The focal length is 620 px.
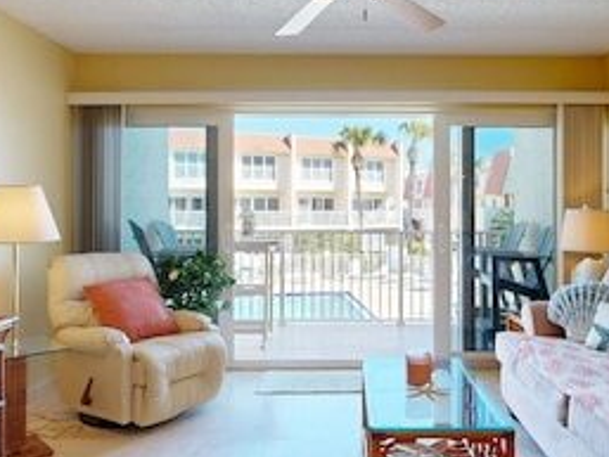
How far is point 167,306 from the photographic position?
4168mm

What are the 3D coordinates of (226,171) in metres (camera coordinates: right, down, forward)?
(-0.55, -0.42, 4.52)

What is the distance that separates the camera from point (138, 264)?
13.3 ft

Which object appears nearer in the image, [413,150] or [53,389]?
[53,389]

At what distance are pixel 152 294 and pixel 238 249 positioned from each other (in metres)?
1.68

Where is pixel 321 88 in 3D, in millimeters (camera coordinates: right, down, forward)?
(132, -1001, 4370)

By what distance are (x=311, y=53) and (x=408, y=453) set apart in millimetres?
2845

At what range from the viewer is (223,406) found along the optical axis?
379 centimetres

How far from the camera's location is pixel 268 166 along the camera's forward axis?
10.9 m

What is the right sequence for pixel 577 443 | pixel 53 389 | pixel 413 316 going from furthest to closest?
pixel 413 316, pixel 53 389, pixel 577 443

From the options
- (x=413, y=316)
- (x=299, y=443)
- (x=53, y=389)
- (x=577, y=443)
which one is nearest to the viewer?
(x=577, y=443)

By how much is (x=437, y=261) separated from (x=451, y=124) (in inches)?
40.2

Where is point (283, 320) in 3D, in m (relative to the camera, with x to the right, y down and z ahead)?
(-0.19, 0.90, 6.18)

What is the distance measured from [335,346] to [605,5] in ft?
11.0

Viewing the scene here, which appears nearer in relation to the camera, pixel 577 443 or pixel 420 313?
pixel 577 443

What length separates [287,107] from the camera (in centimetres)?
446

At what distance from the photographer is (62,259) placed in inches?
144

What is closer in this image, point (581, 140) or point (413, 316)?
point (581, 140)

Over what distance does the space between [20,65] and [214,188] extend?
1.46 m

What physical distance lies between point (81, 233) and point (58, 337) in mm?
1202

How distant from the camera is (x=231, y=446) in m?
3.15

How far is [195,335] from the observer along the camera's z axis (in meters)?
3.71

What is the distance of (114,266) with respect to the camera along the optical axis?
392 cm
